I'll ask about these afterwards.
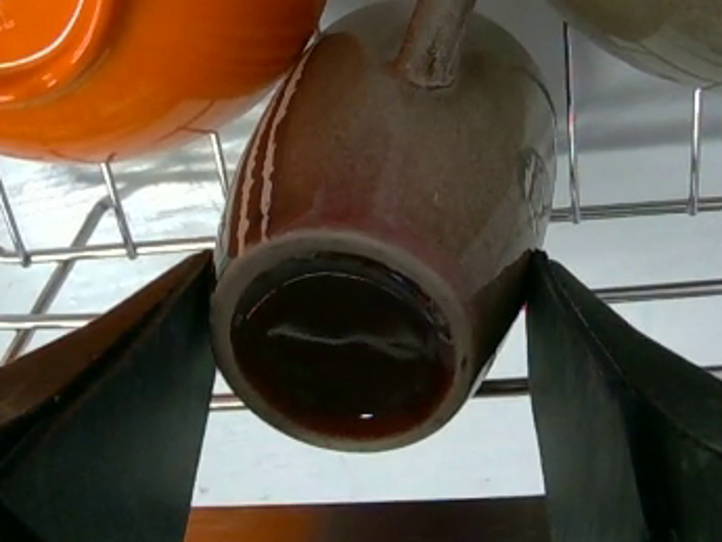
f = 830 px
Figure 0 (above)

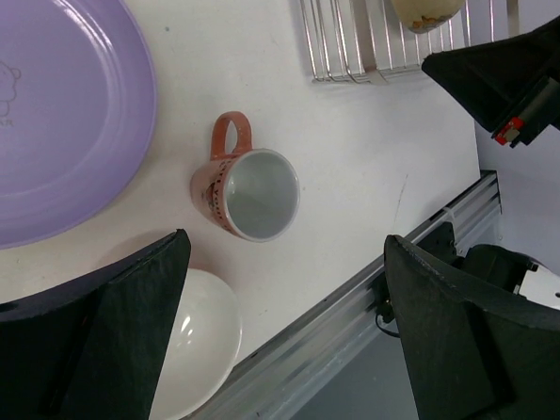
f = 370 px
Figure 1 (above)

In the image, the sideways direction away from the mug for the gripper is right.
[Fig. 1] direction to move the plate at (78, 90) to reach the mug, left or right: right
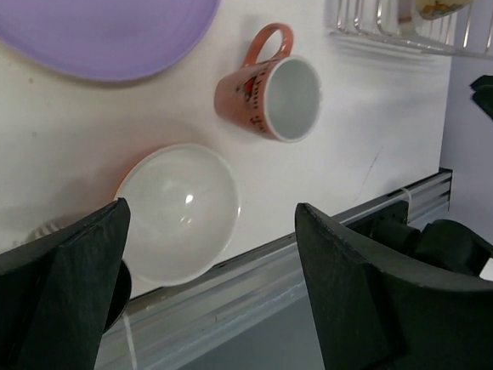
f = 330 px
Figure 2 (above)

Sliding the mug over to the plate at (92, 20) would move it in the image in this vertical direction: up.
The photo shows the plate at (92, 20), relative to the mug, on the left.
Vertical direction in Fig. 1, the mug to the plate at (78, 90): up.
